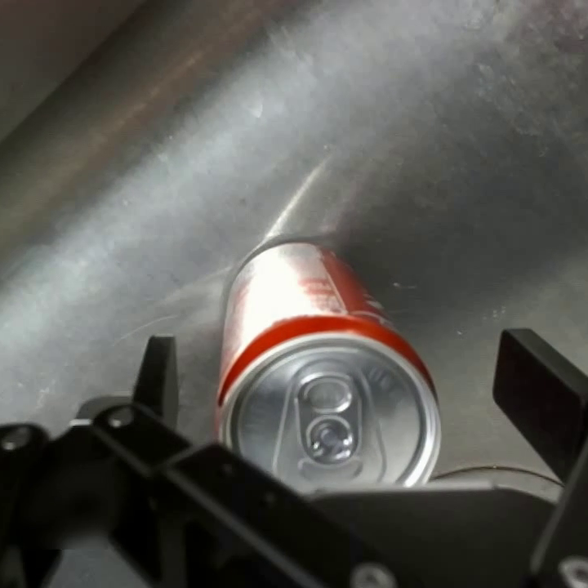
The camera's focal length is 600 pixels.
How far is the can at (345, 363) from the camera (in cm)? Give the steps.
True size ≈ 4.9 cm
Edge pixels: (221, 370), (420, 359)
Apparent size = √((420 - 221)² + (370 - 359)²) = 199 px
Distance = focal length · true size / apparent size = 600 · 4.9 / 199 = 14.8 cm
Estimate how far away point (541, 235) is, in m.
0.23
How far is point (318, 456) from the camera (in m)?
0.15
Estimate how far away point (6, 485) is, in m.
0.10
